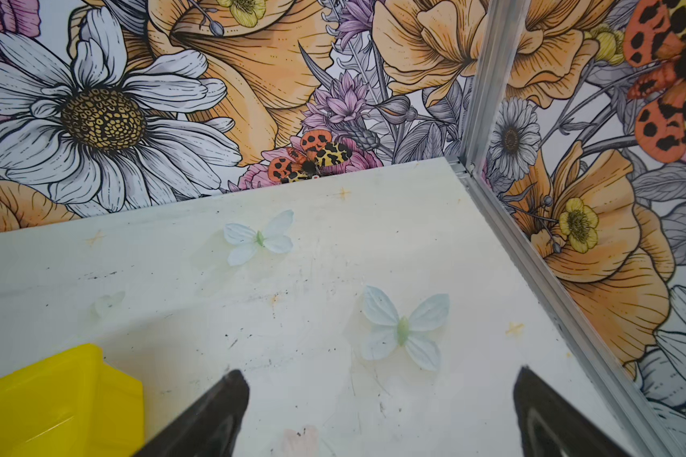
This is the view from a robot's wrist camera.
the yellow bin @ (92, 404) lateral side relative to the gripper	left
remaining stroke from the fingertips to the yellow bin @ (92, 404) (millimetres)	66
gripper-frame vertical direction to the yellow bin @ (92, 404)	down
